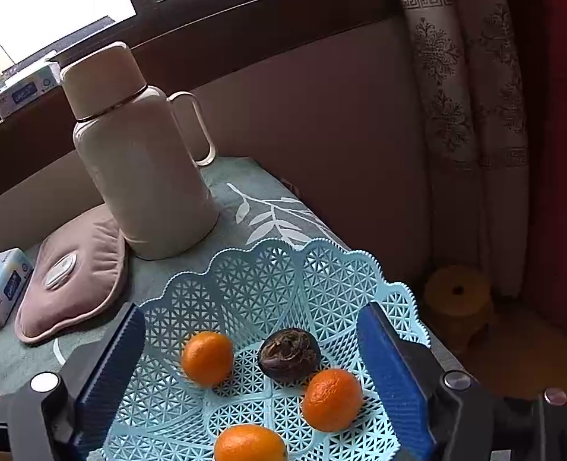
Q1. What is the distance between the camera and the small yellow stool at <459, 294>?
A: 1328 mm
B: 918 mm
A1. B

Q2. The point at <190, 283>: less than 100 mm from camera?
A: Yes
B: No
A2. B

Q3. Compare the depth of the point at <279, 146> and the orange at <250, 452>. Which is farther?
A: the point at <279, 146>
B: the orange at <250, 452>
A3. A

